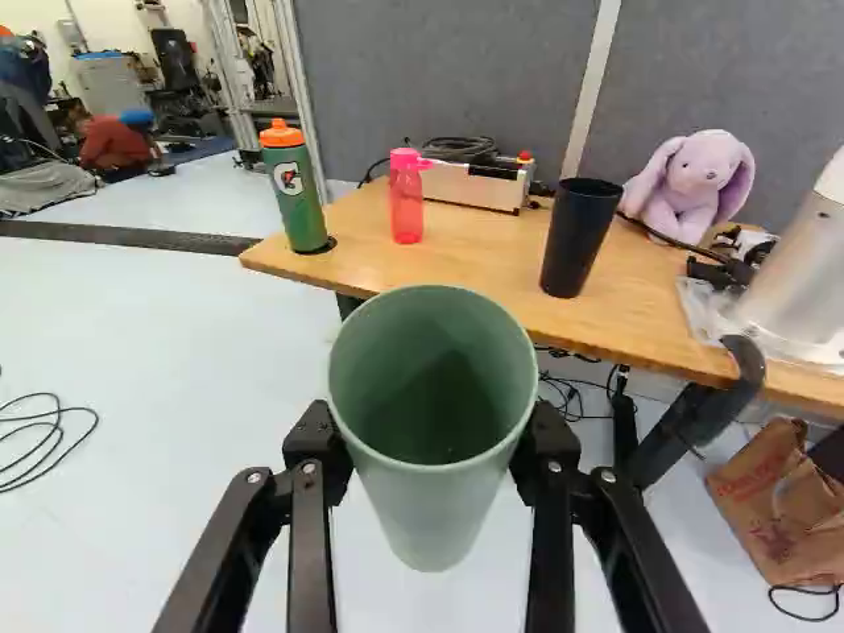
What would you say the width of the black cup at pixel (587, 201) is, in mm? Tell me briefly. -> roughly 71 millimetres
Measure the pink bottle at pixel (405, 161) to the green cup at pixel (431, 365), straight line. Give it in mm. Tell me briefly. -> ~480 millimetres
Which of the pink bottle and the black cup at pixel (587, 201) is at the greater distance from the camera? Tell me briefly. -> The pink bottle is deeper.
